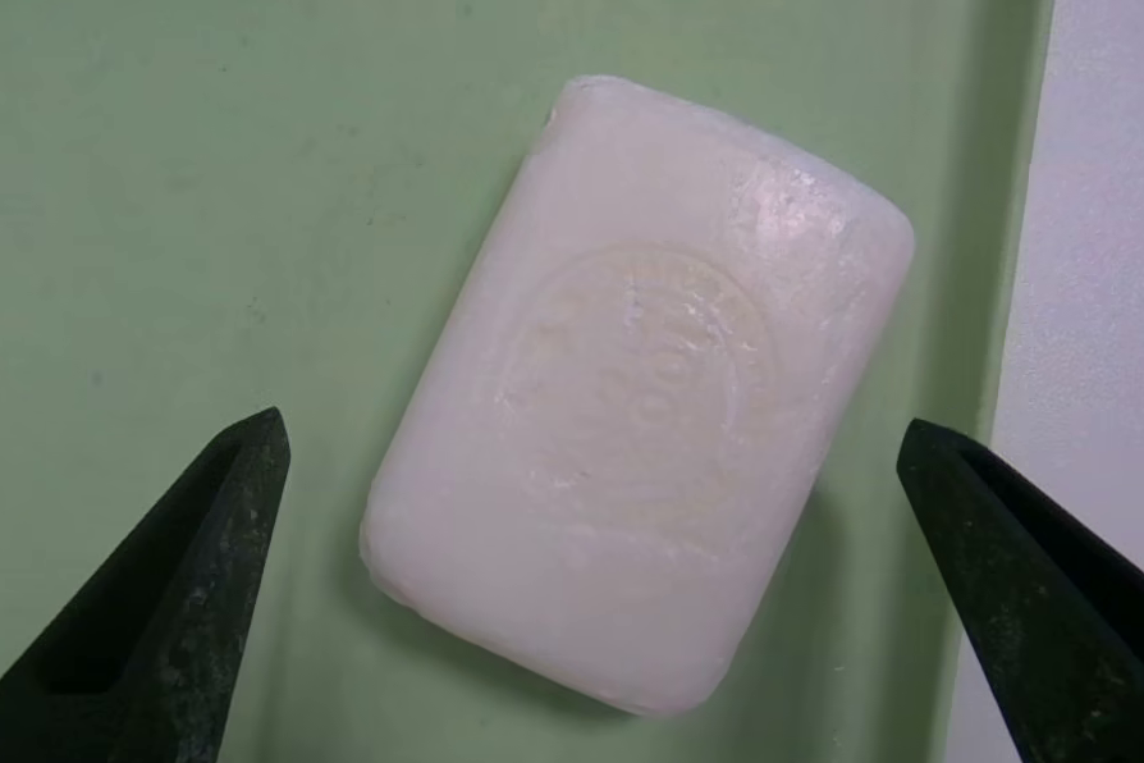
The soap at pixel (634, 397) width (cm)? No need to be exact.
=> I'd say 6 cm.
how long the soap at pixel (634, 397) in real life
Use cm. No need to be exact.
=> It's about 8 cm long.
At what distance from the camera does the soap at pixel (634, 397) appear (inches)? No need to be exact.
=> That's 5 in.
